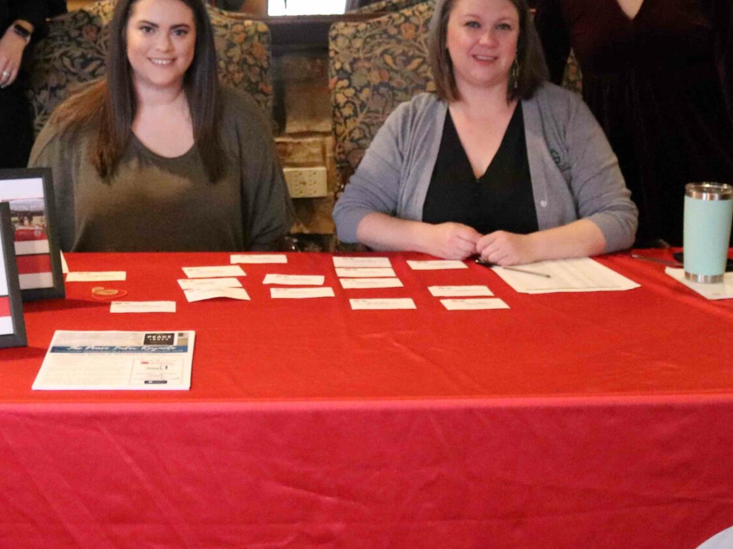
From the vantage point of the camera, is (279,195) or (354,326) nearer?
(354,326)

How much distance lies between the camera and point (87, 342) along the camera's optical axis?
1452 millimetres

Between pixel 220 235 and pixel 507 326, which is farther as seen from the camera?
pixel 220 235

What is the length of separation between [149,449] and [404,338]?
37cm

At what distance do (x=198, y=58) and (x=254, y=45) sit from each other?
1.97ft

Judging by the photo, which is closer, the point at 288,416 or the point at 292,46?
the point at 288,416

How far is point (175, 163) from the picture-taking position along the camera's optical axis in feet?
7.23

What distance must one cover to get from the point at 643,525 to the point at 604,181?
3.03 feet

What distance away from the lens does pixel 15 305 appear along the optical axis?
56.8 inches

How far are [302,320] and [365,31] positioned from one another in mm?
1354

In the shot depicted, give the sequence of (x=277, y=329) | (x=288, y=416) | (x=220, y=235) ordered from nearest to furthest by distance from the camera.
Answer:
1. (x=288, y=416)
2. (x=277, y=329)
3. (x=220, y=235)

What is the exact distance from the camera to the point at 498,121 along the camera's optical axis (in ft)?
7.21

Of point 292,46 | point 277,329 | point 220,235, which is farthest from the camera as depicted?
point 292,46

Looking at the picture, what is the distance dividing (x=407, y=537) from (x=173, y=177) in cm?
105

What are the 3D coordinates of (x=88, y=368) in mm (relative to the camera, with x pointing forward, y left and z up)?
(1355, 313, -106)

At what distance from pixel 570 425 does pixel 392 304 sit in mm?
425

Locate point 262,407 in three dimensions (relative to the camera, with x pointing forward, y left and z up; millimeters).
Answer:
(1262, 108, -137)

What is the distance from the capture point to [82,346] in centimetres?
144

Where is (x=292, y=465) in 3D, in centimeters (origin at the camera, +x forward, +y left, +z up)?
(129, 8, -20)

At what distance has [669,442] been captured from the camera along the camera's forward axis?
1.32m

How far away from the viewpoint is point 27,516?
50.8 inches

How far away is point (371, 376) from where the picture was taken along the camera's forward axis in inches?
53.1

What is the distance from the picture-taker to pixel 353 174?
2.36 m
